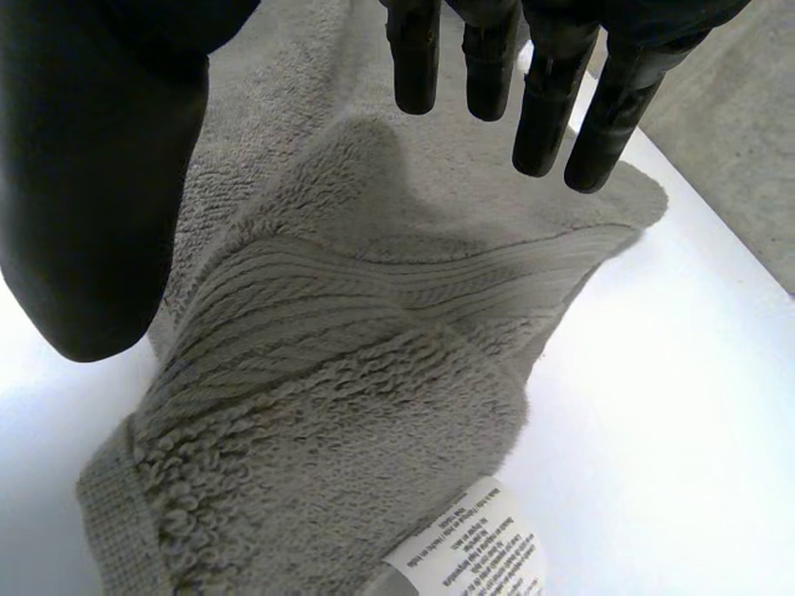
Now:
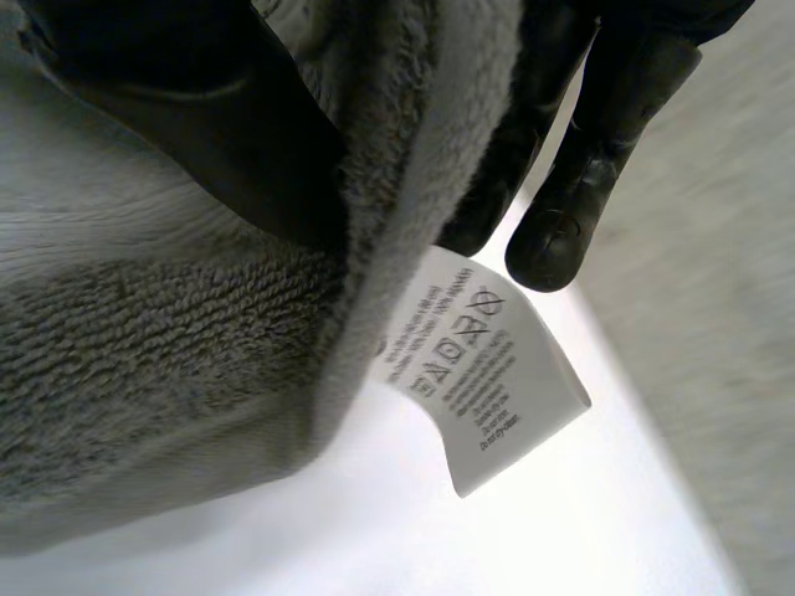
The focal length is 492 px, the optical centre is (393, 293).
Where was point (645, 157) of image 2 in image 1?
out of view
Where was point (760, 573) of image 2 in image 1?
out of view
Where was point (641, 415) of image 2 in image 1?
out of view
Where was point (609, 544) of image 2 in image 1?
out of view
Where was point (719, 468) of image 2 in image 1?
out of view
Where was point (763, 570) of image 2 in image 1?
out of view
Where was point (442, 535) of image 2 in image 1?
[777, 556]
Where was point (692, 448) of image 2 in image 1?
out of view
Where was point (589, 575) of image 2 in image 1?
out of view
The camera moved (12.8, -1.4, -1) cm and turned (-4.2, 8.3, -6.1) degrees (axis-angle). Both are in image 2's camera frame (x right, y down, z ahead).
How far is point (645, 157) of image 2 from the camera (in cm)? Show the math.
Match in image 1: out of view, so can't triangulate
Depth ≈ 53.9 cm
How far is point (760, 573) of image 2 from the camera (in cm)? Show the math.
Match in image 1: out of view, so can't triangulate
Depth ≈ 52.3 cm
